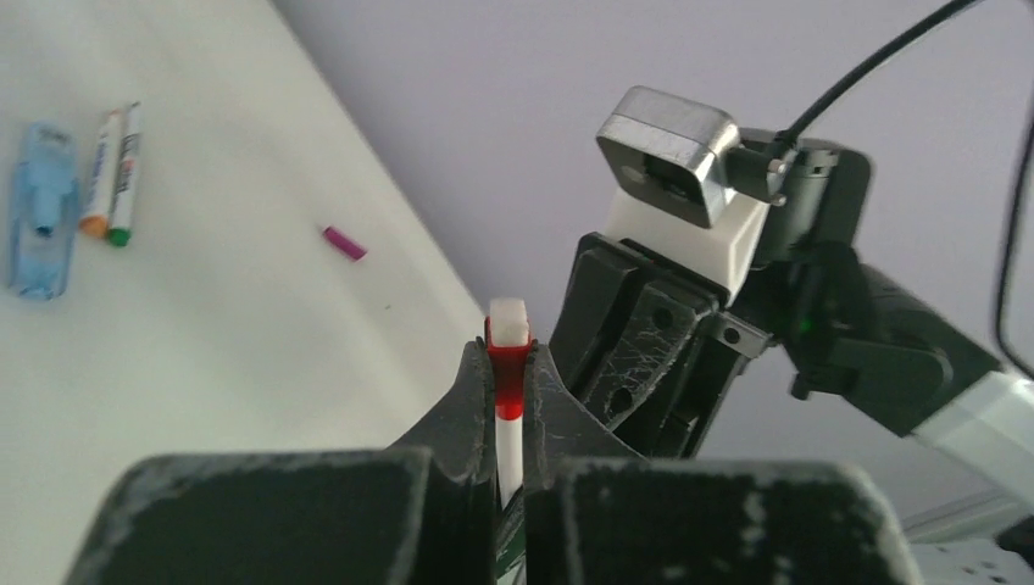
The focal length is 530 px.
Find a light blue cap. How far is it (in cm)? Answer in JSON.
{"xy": [44, 207], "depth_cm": 27.4}
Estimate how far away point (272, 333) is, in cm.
35.7
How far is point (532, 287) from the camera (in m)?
0.69
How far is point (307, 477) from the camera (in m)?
0.03
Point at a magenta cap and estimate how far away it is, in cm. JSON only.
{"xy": [344, 243], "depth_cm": 47.1}
